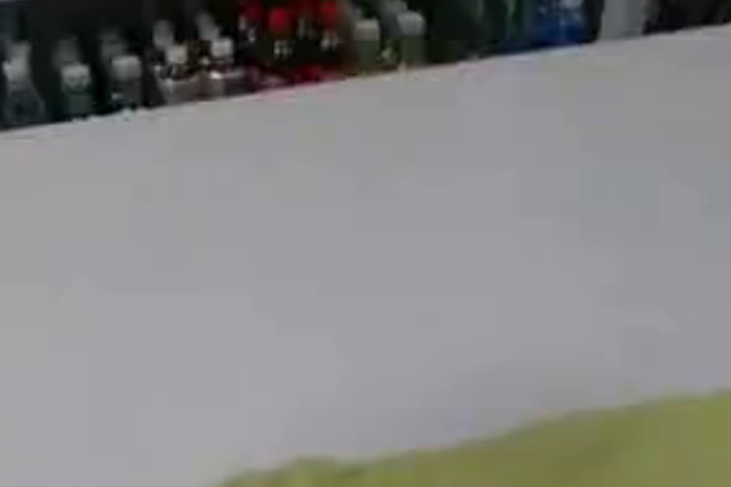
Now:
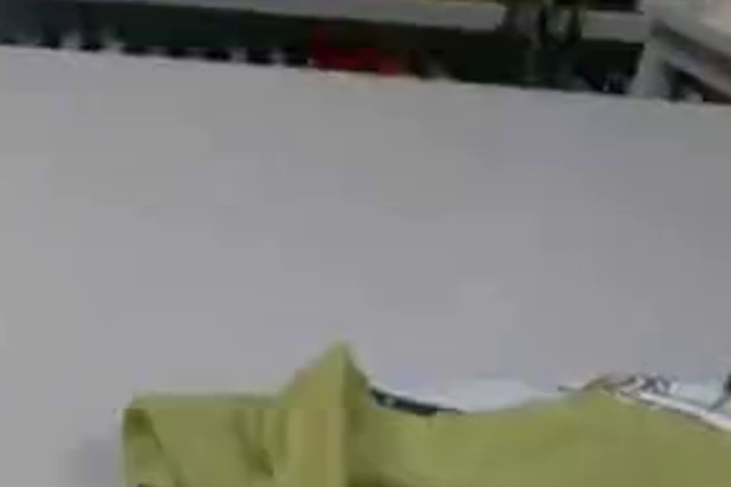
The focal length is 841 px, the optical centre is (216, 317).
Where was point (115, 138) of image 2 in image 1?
[59, 288]
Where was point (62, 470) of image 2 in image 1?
out of view
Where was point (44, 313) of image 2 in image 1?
out of view
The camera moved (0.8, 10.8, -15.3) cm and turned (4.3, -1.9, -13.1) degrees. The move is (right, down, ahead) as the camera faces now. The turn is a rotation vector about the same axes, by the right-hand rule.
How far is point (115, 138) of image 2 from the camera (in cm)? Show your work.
In image 1: (59, 288)
Lens distortion: small
With the camera's turn undone = (59, 288) rotated by (-4.3, 1.9, 13.1) degrees = (91, 319)
Parallax in y = 319 - 138 = 181 px
Pixels from centre = 319 - 317 = 2 px
Depth = (focal length × move down - pixels from centre × move ahead) / parallax = (841 × 10.8 - 2 × (-15.3)) / 181 = (9082.8 - (-30.6)) / 181 = 9113.4 / 181 = 50.4 cm
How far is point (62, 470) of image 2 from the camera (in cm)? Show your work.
In image 1: out of view, so can't triangulate
Depth ≈ 25.5 cm
